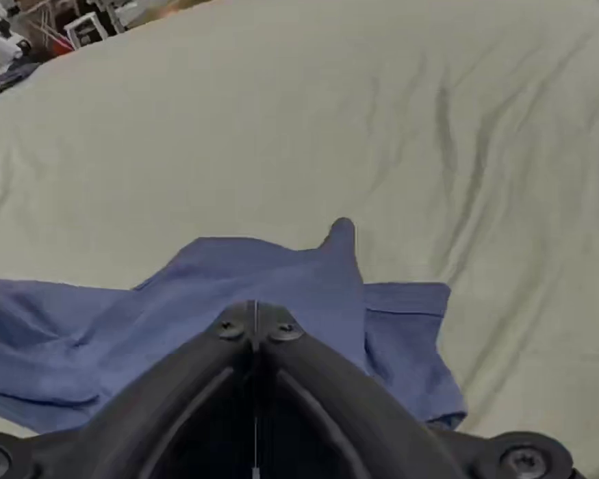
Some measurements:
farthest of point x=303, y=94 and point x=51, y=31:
Point x=51, y=31.
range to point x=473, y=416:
0.20 m.
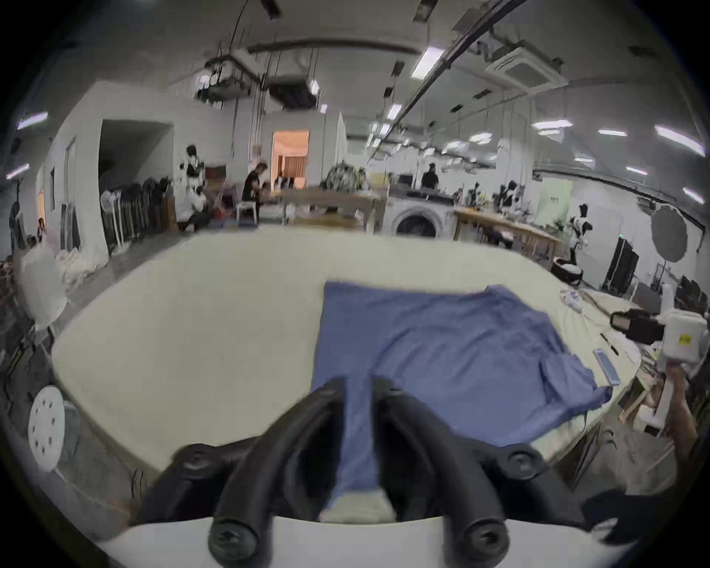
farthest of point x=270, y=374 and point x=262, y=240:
Point x=262, y=240.
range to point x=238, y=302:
0.43 m.
